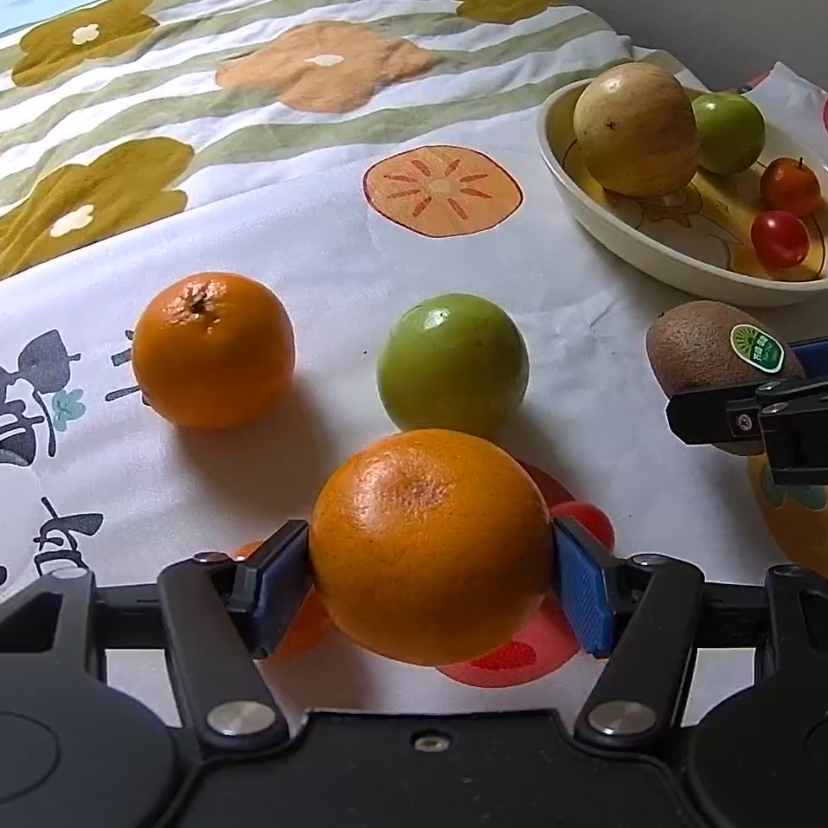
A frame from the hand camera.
Prompt: Of the two, the red cherry tomato near (x=777, y=233) and the large round orange near (x=431, y=545), which one is farther back?
Response: The red cherry tomato.

Prompt: I'm wondering whether the large round orange near (x=431, y=545) is less wide than 9 cm.
Response: Yes.

